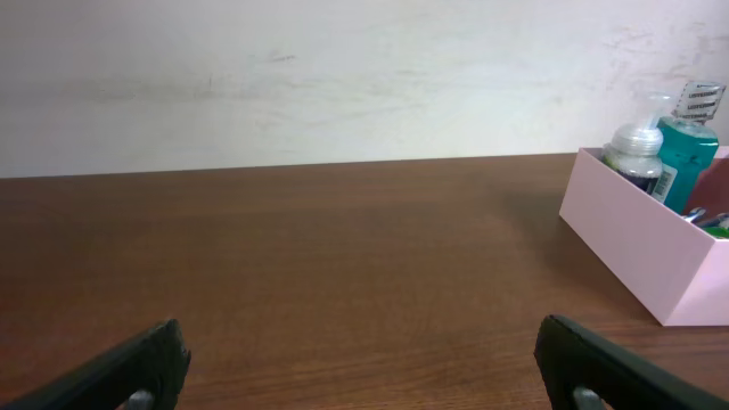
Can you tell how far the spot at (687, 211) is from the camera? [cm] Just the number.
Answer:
47.6
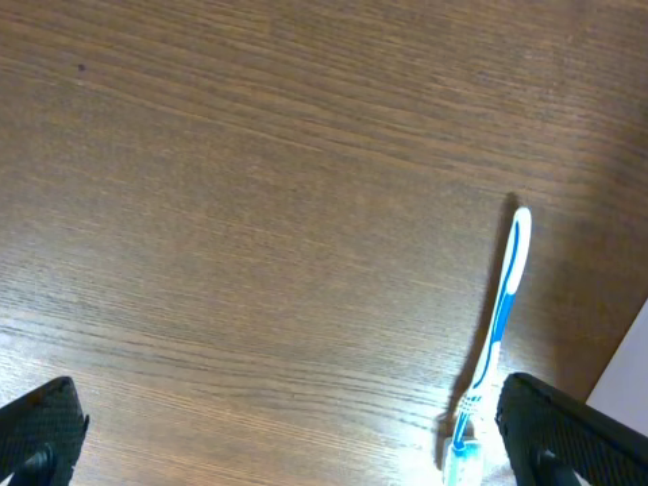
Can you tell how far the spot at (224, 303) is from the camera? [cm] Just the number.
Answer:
27.0
